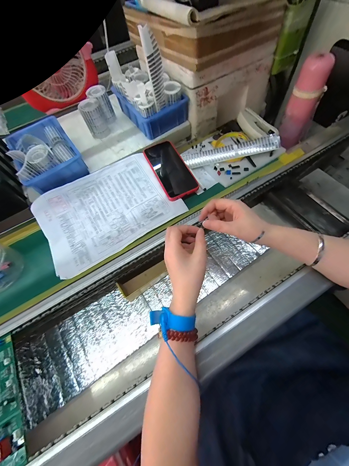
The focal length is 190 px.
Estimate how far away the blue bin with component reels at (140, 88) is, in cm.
44.5
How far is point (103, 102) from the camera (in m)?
0.482
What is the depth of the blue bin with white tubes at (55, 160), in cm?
44.1
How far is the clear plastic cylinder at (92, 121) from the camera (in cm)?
49.1
